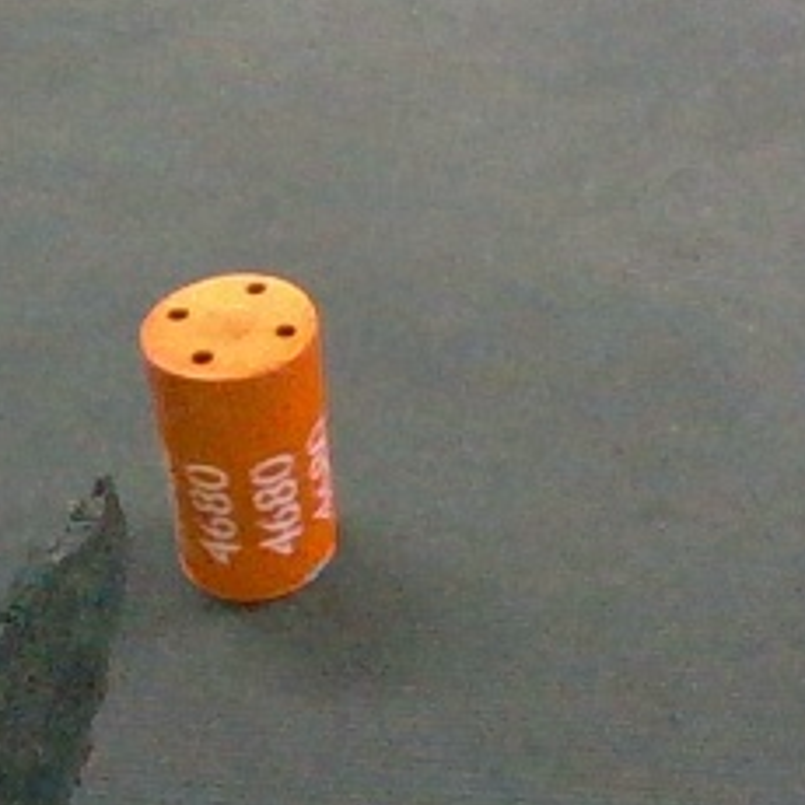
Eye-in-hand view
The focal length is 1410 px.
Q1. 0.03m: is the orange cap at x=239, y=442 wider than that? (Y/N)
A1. Y

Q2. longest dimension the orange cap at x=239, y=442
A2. Approximately 9.0cm.

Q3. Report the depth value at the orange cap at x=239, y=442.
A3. 35.4cm from the camera.

